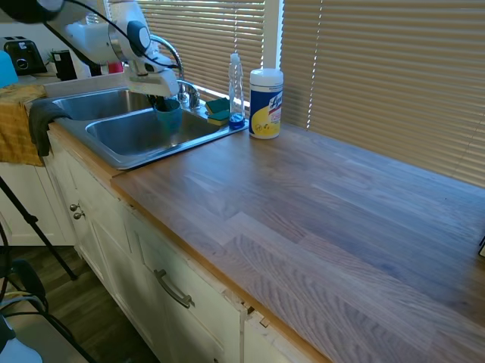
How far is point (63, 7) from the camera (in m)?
0.407
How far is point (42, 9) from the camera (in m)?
0.374
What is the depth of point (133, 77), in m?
0.929
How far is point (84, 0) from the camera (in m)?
0.527
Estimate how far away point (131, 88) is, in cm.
96.4
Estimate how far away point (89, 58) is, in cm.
74.8
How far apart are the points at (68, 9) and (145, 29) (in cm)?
26.6
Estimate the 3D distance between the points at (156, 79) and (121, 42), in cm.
16.1
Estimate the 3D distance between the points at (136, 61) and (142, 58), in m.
0.022
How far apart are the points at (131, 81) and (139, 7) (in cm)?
22.5
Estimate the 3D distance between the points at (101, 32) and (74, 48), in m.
0.073
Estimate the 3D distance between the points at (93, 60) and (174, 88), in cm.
21.7
